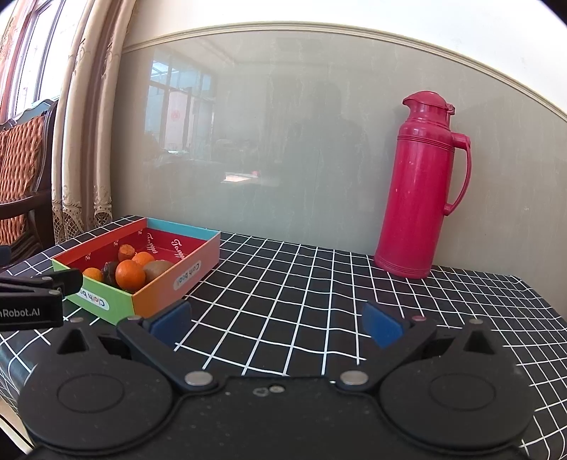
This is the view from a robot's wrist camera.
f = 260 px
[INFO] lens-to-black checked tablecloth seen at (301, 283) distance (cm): 43.7
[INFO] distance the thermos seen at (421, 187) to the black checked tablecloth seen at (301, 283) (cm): 29.5
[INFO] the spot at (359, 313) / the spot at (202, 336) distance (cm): 22.0
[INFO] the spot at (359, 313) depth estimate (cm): 36.1
